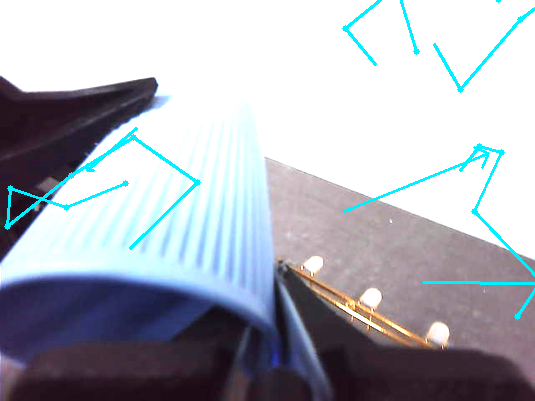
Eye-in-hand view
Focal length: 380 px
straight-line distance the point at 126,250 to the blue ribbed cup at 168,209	1.7cm
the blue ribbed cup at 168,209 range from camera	9.6cm
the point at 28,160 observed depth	13.3cm
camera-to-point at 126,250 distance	8.2cm
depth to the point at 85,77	123.5cm
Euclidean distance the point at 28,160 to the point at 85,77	128.1cm
